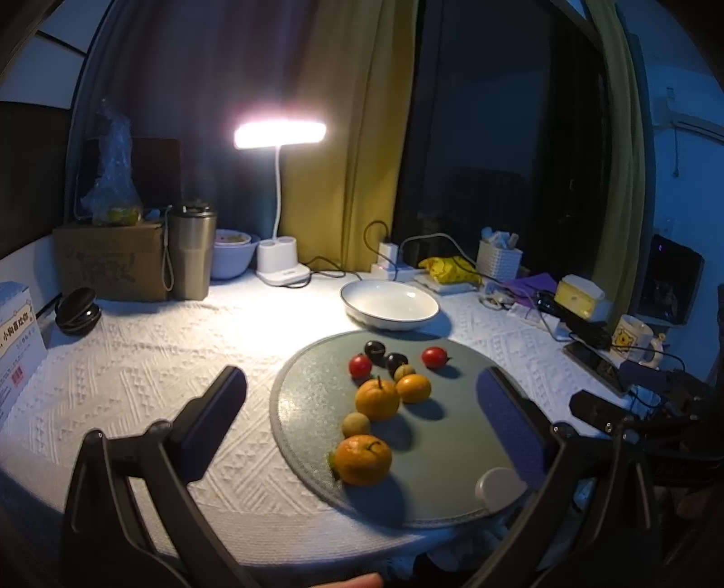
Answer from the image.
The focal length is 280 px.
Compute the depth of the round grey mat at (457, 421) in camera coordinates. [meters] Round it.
It's roughly 0.26 m from the lens.

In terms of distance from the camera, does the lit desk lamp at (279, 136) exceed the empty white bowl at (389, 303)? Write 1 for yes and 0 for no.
0

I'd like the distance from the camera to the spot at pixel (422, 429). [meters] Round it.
It's about 0.25 m away.

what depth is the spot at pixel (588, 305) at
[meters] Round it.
Roughly 0.44 m from the viewpoint.

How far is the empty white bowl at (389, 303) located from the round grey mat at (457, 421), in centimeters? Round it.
I'd say 29 cm.

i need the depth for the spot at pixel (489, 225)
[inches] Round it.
34 in, roughly.

